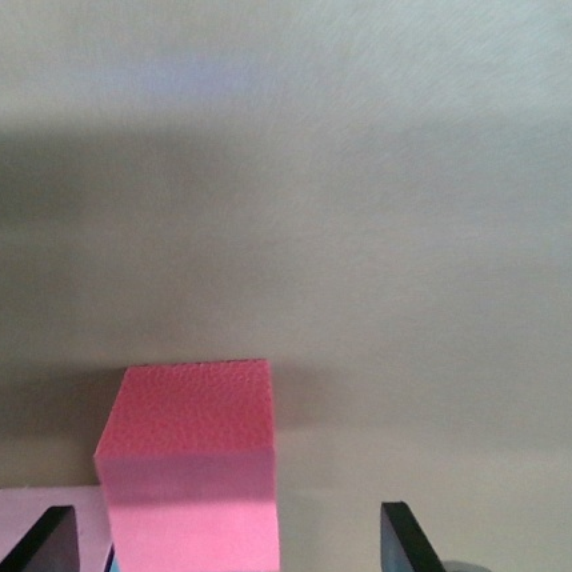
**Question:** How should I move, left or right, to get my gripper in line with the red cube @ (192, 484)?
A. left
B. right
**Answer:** A

